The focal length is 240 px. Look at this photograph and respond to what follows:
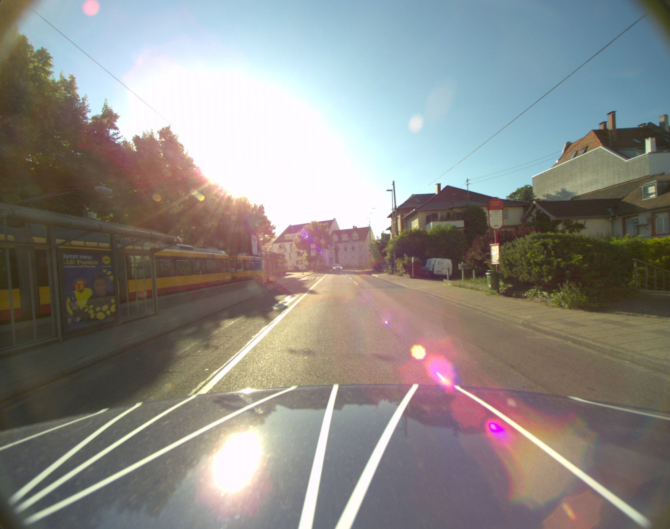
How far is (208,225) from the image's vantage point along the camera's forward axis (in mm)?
31867

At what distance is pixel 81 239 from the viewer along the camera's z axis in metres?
5.56

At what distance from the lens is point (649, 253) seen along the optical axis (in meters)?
8.66

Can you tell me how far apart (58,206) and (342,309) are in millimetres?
15856

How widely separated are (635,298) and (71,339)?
47.7ft

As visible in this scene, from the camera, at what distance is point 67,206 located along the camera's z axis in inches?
530

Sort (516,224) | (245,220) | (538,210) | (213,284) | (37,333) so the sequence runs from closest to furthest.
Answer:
(37,333) < (213,284) < (538,210) < (516,224) < (245,220)

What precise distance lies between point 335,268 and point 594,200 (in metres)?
36.4

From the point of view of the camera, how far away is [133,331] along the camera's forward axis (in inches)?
243

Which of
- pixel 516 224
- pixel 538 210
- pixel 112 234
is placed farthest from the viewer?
pixel 516 224

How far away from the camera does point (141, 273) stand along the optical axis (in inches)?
277

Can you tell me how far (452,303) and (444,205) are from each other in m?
23.1

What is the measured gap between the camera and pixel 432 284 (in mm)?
14636

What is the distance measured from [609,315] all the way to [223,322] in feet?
33.0

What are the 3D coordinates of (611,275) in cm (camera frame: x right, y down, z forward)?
(687, 20, 588)

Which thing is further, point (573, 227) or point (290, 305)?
point (573, 227)

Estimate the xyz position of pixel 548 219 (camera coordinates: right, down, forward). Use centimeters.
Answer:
(2235, -497, 2478)

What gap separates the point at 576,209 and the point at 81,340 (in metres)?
37.5

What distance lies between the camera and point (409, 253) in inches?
937

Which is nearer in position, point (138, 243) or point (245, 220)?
point (138, 243)

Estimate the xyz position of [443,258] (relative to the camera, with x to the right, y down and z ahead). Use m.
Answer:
(10.52, -0.87, 23.14)

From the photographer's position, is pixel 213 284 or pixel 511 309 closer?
pixel 511 309

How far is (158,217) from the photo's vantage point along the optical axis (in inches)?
783
